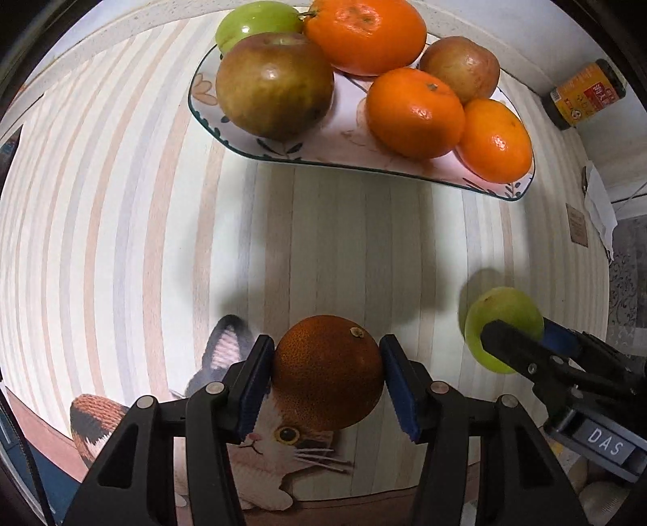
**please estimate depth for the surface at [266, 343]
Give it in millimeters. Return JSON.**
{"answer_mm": 105}

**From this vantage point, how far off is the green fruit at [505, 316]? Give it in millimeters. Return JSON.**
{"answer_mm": 110}

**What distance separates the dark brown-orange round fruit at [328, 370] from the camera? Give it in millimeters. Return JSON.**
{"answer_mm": 94}

